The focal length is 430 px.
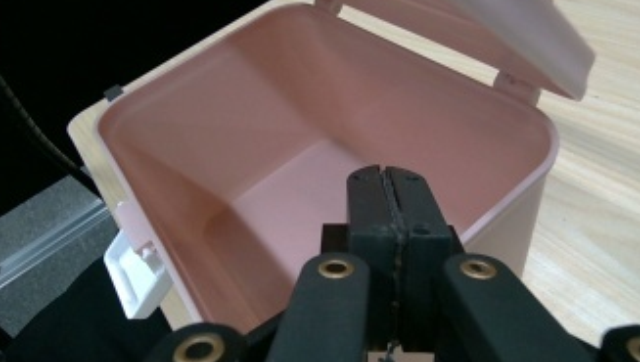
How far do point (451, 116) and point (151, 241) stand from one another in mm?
155

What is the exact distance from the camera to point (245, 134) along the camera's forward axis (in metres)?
0.33

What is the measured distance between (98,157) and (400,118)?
33.6 centimetres

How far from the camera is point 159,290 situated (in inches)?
7.53

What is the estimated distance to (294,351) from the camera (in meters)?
0.05

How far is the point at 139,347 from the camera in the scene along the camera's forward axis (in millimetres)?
372

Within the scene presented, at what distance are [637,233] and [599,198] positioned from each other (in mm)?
32

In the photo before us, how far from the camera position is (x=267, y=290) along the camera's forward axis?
298mm

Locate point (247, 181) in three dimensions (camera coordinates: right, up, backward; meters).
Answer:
(-0.059, 0.000, -0.358)

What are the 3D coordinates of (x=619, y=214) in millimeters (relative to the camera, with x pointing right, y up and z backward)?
(196, -22, -266)

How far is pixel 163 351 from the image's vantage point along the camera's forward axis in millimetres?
57

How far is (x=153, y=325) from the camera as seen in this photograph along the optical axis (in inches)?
15.10

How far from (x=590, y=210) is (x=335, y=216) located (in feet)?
0.58

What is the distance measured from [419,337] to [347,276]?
2.2cm

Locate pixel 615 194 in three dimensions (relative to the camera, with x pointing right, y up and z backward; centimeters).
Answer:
(20.0, -0.9, -27.5)

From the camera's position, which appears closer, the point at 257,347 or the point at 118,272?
the point at 257,347

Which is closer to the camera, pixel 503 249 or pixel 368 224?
pixel 368 224

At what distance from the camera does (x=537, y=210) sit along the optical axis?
177 millimetres

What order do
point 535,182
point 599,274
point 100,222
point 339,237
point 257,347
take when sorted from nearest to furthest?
point 257,347, point 339,237, point 535,182, point 599,274, point 100,222

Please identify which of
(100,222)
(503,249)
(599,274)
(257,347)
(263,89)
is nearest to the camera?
(257,347)

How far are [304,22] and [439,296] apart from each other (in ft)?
0.83

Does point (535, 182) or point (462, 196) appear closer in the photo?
point (535, 182)

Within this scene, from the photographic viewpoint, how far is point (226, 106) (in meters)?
0.31
